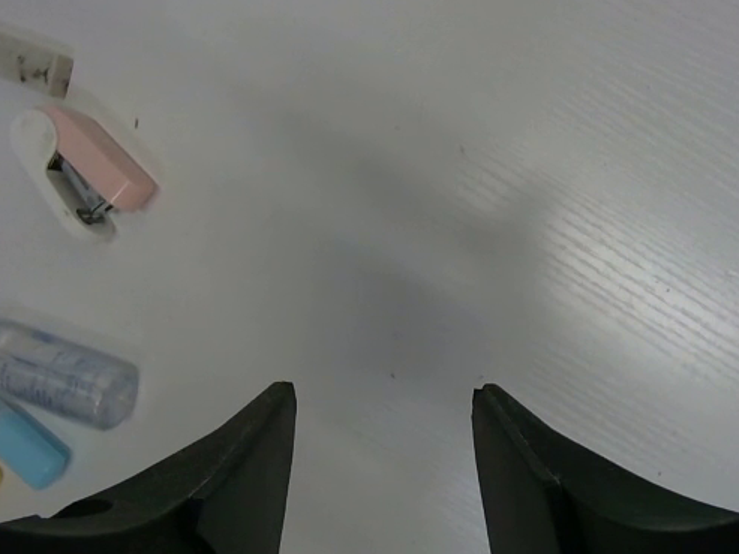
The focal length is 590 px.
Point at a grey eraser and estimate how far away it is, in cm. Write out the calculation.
Pixel: (33, 63)
Edges: (8, 78), (24, 35)
Apparent span = √((24 − 8)² + (78 − 35)²) = 46 px
Real span ≈ 2.3 cm
Distance from the camera = focal length × real span ÷ apparent span = 590 × 2.3 ÷ 46 = 29.5 cm
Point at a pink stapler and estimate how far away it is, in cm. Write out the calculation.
Pixel: (87, 177)
Edges: (44, 197), (106, 135)
Apparent span = √((106 − 44)² + (197 − 135)²) = 88 px
Real span ≈ 4.1 cm
Distance from the camera = focal length × real span ÷ apparent span = 590 × 4.1 ÷ 88 = 27.5 cm
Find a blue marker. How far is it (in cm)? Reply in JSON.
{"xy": [8, 430], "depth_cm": 31.4}
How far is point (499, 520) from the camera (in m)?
0.11
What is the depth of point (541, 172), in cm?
25.4
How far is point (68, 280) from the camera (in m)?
0.31
